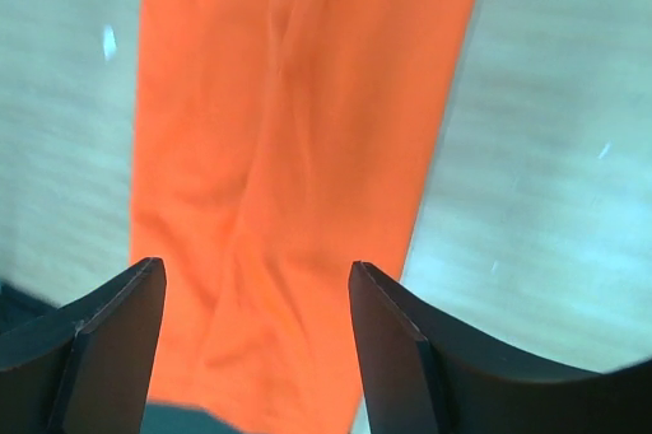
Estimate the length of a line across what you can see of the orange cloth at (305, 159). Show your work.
Actual size ≈ 19.7 cm
Edge pixels: (138, 113), (422, 191)
Size in pixels = √((422 − 138)² + (191 − 113)²) = 295 px
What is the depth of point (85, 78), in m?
0.364
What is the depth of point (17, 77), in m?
0.388
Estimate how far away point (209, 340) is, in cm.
36.0
